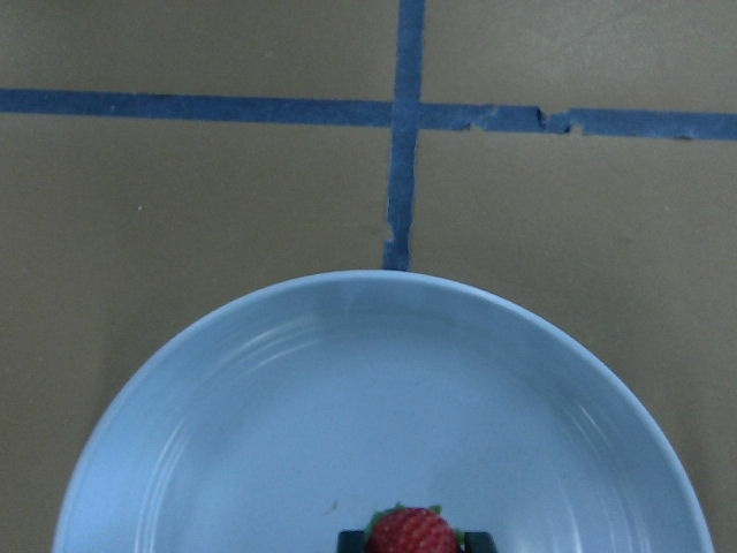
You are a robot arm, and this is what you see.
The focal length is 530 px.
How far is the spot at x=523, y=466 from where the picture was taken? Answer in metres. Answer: That's 0.177 metres.
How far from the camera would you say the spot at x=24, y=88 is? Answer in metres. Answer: 0.208 metres.
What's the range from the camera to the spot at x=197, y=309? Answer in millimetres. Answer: Depth: 195 millimetres.
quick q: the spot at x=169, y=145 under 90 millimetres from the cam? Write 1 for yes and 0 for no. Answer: 0
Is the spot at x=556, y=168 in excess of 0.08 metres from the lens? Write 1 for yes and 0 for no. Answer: 1
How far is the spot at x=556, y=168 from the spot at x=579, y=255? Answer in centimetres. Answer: It comes to 3.2 centimetres.
